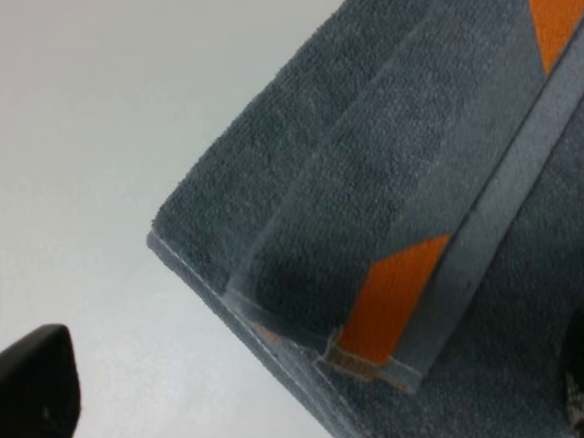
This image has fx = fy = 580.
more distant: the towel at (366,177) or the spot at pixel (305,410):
spot at pixel (305,410)
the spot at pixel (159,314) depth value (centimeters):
24.2
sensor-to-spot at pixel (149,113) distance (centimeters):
24.8
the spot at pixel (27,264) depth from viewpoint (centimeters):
25.3
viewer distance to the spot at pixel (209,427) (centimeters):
23.6
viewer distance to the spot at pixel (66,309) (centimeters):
24.9
